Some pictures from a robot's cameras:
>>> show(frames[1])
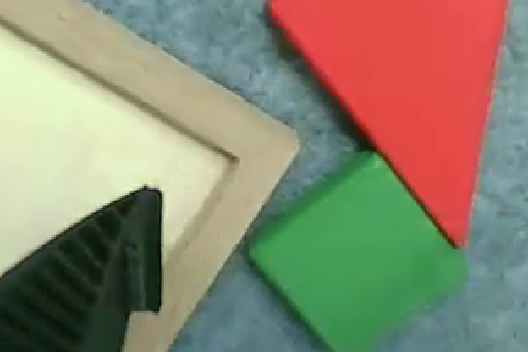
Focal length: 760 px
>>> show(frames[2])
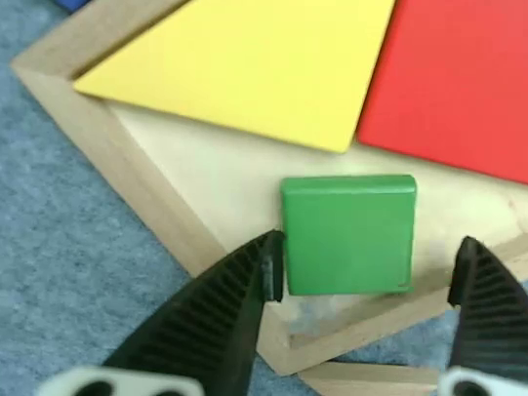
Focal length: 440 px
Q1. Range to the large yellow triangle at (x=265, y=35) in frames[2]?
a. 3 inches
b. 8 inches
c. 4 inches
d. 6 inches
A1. c

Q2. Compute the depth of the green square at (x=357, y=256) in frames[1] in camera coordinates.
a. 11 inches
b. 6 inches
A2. b

